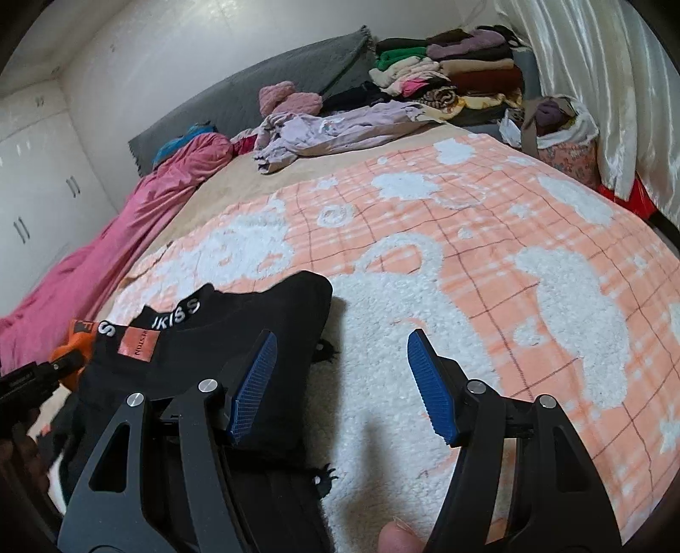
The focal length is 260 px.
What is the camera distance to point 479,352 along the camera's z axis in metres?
0.162

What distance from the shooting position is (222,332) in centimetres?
22.9

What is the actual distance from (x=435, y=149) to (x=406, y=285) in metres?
0.405

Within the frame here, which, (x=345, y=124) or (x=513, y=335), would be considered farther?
(x=345, y=124)

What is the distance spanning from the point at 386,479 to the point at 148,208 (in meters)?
1.074

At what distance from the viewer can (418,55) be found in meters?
1.080

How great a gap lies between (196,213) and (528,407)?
91.3cm

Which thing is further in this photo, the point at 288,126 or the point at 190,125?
the point at 190,125

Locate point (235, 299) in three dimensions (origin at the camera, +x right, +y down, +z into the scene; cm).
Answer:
(-12.1, 2.7, 28.6)

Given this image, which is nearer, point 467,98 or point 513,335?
point 513,335

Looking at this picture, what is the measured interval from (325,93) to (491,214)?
174.0cm

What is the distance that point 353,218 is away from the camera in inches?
14.39

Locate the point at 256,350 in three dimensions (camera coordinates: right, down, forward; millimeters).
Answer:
(-33, 29, 97)

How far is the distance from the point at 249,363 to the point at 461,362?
14.1cm

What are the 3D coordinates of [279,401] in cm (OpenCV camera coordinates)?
(-3.9, 8.1, 15.4)

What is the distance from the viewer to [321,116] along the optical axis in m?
1.416

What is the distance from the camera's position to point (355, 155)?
2.068ft

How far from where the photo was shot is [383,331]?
21.2 cm

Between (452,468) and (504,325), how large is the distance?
4.35 inches

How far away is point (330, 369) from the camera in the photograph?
20.3cm

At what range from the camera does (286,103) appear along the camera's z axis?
1.351 m

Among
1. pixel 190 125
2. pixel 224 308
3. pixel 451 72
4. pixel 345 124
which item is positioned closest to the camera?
pixel 224 308

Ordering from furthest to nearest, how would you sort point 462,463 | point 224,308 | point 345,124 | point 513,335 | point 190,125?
point 190,125, point 345,124, point 224,308, point 513,335, point 462,463
